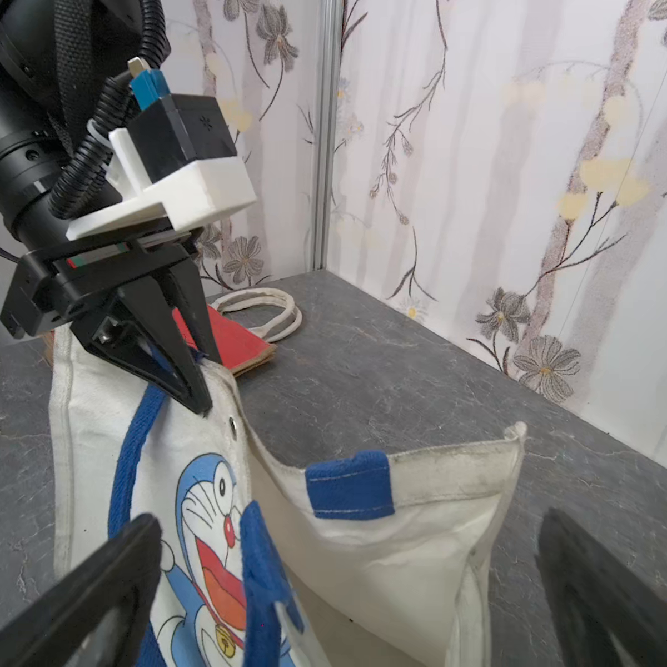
[INFO] forward distance from fingertips along the gripper's pointing direction to the canvas bag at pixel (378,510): 6.9 cm.
[INFO] the canvas bag left/right of gripper: Right.
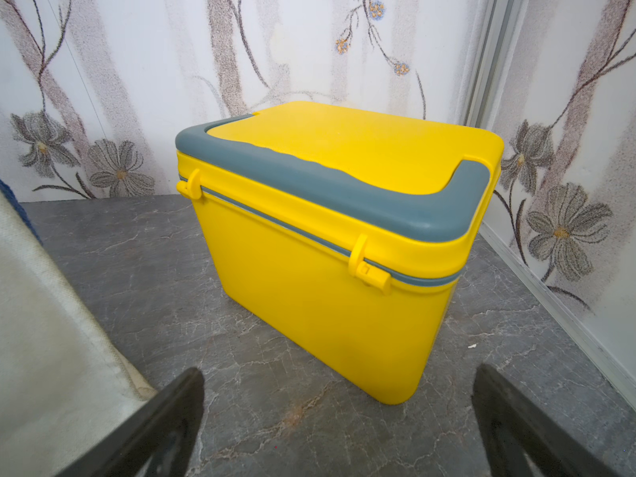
[INFO] forward distance from fingertips along the gripper's pointing direction to the yellow box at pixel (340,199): 6.5 cm.
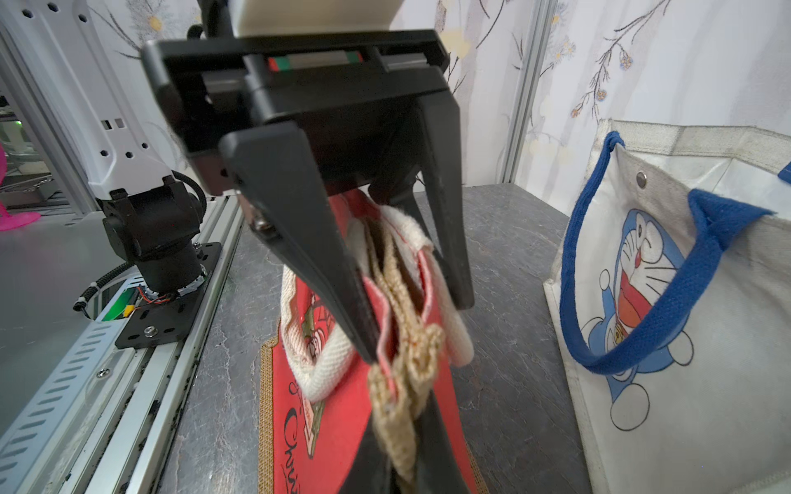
[INFO] forward distance from fingertips along the gripper's pointing direction to the white tote: 7.4 cm.
